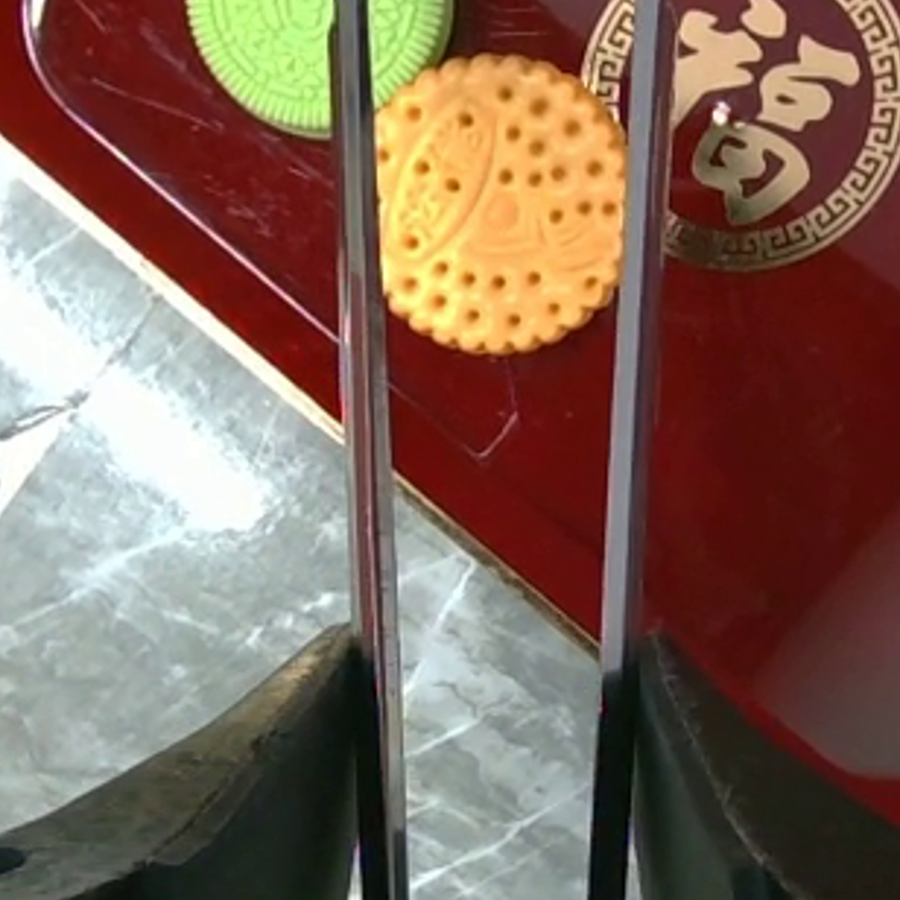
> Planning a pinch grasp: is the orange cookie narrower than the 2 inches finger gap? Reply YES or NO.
YES
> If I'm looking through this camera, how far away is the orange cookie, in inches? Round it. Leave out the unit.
7
